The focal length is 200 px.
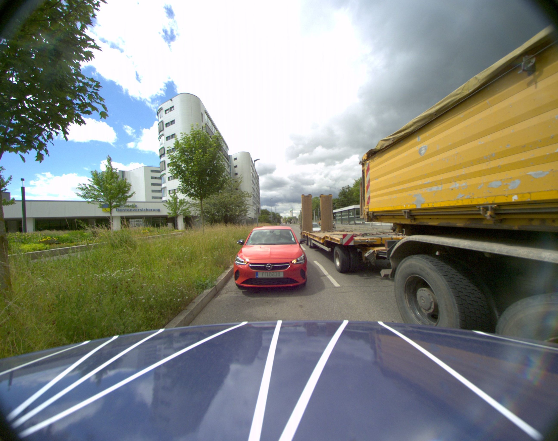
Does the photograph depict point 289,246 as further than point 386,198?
Yes

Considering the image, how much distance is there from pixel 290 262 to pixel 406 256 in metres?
2.21

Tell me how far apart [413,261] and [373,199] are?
109 cm

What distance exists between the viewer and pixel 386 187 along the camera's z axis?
110 inches

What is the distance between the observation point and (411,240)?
281 centimetres

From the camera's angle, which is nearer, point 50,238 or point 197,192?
point 197,192

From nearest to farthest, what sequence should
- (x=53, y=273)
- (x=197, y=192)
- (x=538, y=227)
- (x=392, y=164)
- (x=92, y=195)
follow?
1. (x=538, y=227)
2. (x=392, y=164)
3. (x=53, y=273)
4. (x=197, y=192)
5. (x=92, y=195)

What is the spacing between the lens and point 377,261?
15.2 ft

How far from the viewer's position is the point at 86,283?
3.82 m

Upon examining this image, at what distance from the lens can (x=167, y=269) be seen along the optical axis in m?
5.40

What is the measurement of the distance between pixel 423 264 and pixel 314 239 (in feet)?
20.6

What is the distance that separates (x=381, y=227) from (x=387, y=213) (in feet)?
1.37

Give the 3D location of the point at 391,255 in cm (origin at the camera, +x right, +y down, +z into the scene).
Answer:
(167, 49, 295)

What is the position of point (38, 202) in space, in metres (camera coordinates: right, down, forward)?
(-34.90, -2.88, 28.33)

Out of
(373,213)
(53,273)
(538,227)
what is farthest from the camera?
(53,273)

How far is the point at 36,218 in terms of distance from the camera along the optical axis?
96.0ft

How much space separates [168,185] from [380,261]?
53.4 m

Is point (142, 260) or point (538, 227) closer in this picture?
point (538, 227)

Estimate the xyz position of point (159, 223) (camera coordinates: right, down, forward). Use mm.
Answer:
(-25930, 212, 42199)

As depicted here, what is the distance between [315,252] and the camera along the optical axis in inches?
413

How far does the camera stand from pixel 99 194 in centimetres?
1623

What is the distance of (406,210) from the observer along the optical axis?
2.36m

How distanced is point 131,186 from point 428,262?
20.9m
